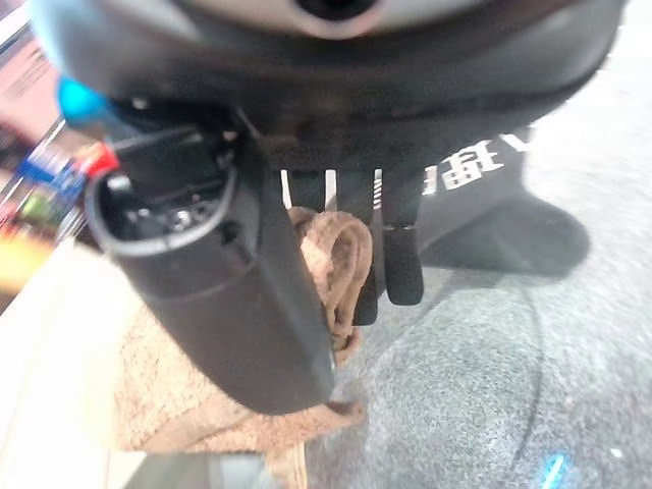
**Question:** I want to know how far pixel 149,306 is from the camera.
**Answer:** Its depth is about 6.4 centimeters.

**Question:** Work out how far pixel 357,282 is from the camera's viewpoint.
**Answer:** 10.3 centimeters.

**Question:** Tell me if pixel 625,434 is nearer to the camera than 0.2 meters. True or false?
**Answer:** False.

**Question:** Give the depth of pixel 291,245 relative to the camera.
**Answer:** Looks like 7.1 centimeters.

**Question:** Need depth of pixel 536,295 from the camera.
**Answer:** Roughly 41.3 centimeters.

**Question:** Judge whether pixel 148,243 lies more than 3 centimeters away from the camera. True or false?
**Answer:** True.

